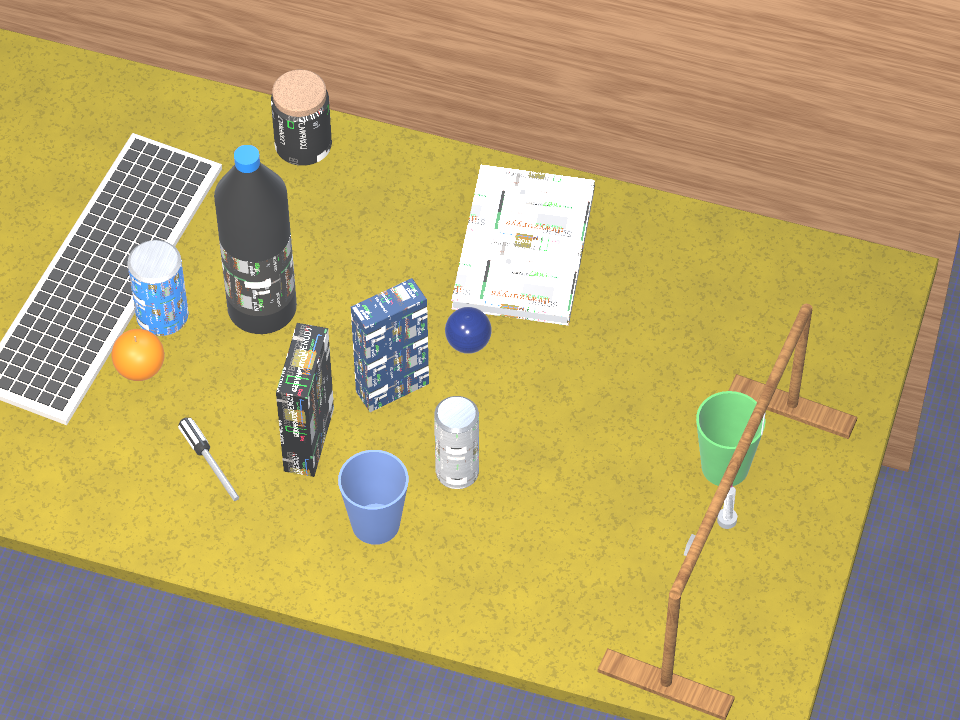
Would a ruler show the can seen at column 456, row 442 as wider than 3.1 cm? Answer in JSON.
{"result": true}

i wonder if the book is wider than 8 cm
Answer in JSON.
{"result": true}

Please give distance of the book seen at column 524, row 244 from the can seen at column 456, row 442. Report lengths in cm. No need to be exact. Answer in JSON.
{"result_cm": 38}

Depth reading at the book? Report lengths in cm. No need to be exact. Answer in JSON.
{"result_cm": 397}

